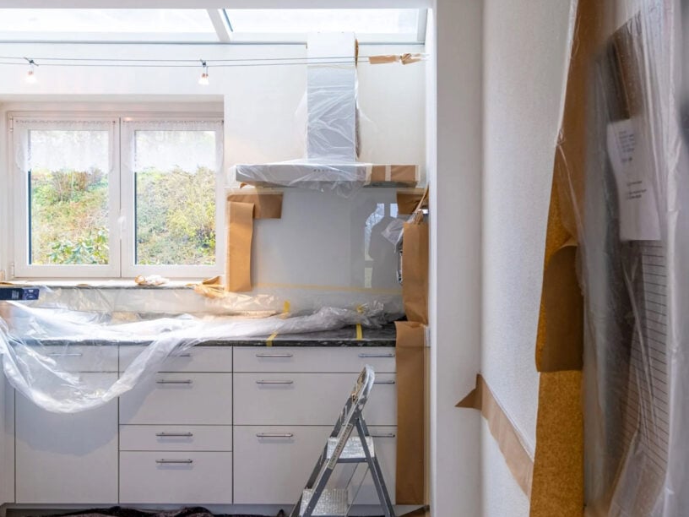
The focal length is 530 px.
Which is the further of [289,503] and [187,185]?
[187,185]

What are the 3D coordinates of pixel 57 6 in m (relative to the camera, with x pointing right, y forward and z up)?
(-1.15, 2.18, 1.01)

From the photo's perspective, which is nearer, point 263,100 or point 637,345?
point 637,345

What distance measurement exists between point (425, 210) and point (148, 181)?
1.75 metres

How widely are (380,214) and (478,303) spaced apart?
3.81ft

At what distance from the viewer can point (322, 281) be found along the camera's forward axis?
2.98 m

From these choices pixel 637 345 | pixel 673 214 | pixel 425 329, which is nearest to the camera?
pixel 673 214

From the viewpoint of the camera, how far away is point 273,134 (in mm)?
3002

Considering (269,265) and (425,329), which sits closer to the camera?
(425,329)

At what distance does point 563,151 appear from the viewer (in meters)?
0.74

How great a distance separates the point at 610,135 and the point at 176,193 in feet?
9.49

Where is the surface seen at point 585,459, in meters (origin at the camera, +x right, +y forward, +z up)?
(0.38, 0.80, -0.31)

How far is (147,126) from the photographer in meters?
3.20

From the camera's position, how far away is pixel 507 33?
4.62ft

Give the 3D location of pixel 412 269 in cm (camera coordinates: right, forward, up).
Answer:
(32, 248, -5)

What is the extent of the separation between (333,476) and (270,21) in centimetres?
235

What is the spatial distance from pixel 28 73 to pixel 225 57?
3.57ft

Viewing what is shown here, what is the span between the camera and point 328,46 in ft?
9.05

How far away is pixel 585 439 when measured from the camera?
799 mm

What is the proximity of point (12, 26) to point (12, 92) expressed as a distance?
36cm

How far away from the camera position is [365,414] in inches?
94.9

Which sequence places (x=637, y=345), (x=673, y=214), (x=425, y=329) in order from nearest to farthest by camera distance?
(x=673, y=214) → (x=637, y=345) → (x=425, y=329)

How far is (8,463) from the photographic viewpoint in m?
2.44
